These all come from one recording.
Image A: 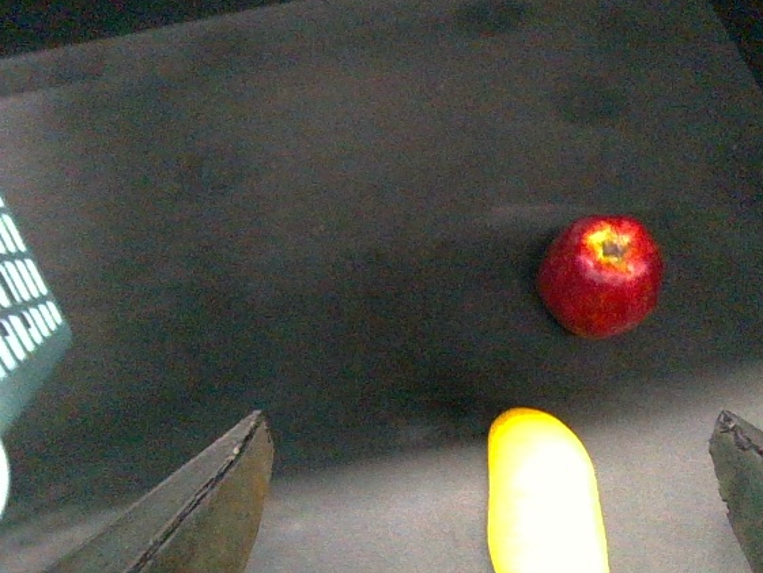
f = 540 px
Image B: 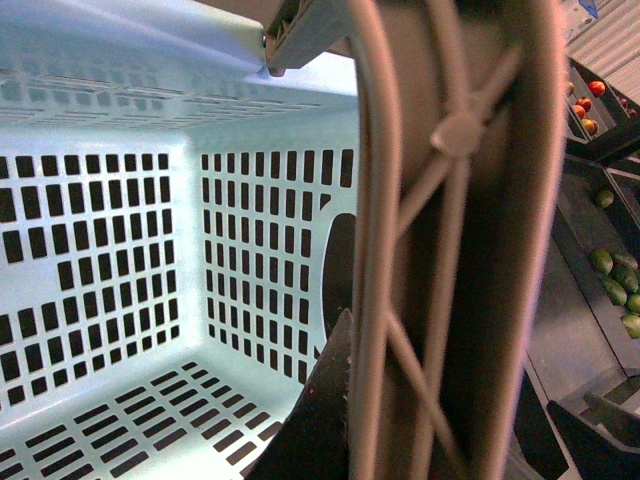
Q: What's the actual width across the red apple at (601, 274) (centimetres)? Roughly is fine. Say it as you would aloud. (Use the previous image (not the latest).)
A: Eight centimetres
